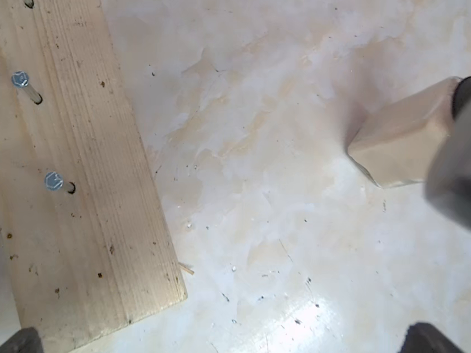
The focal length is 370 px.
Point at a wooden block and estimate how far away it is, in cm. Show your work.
Location: (90, 259)
Edge pixels: (26, 7), (109, 332)
Apparent span = √((109 - 26)² + (332 - 7)²) = 335 px
Physical span ≈ 16.8 cm
Depth = focal length × physical span / apparent span = 370 × 16.8 / 335 = 18.6 cm
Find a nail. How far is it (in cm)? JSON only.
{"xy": [28, 0], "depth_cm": 20.7}
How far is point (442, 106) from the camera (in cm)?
20.6
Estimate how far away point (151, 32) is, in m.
0.265
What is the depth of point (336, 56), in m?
0.301
